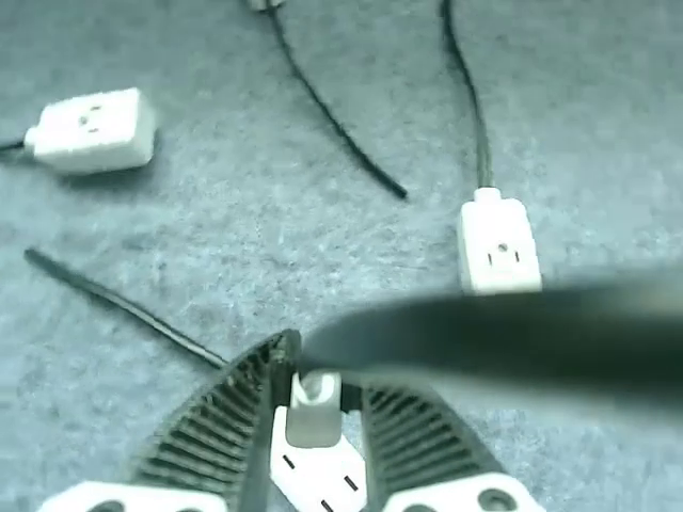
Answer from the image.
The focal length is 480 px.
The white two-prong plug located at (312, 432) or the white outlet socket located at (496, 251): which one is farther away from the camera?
the white outlet socket

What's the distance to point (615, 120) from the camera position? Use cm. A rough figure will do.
26 centimeters

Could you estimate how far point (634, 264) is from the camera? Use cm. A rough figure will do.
23 centimeters

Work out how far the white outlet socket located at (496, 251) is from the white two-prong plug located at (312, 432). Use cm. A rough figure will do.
13 centimeters

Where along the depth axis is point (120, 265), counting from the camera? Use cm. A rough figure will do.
22 centimeters

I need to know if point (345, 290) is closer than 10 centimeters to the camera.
no

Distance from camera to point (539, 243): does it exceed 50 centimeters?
no

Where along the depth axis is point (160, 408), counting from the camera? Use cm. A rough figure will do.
20 centimeters

